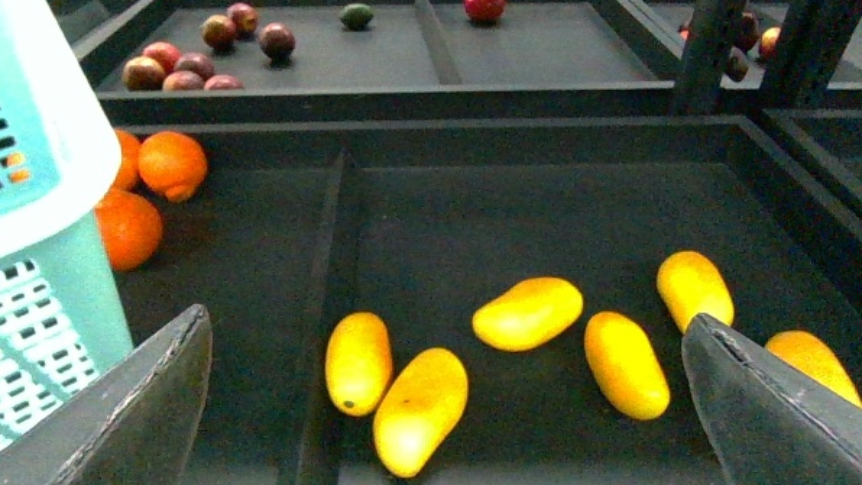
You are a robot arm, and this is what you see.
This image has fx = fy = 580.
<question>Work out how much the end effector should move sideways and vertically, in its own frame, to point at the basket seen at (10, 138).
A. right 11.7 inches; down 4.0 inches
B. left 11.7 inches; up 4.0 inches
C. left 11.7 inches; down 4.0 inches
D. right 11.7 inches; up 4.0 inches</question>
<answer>C. left 11.7 inches; down 4.0 inches</answer>
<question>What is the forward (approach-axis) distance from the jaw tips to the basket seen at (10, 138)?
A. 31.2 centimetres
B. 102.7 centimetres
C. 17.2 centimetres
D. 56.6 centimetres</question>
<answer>A. 31.2 centimetres</answer>
